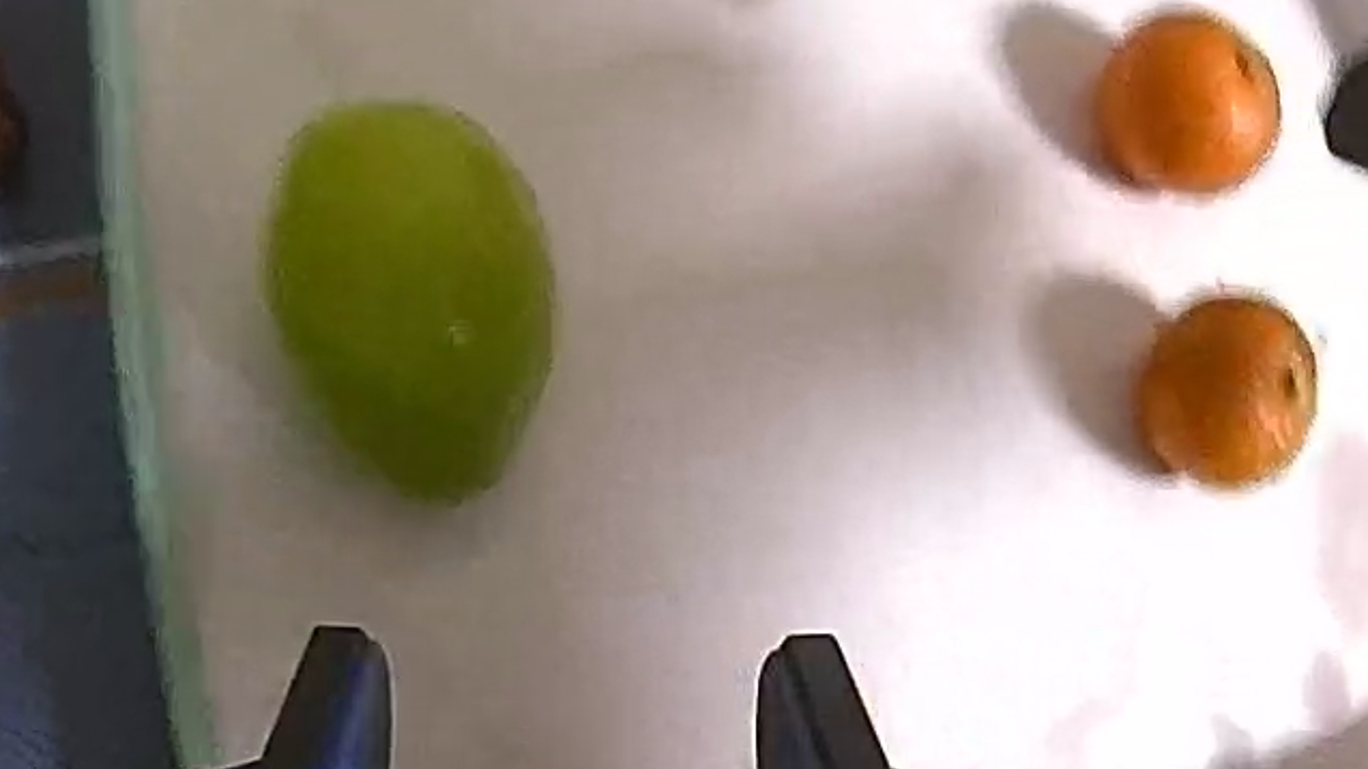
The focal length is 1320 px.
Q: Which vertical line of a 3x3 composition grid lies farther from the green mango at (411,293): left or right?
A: right
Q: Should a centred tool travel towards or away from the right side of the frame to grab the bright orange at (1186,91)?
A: towards
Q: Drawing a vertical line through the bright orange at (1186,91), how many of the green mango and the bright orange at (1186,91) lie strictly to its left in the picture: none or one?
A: one
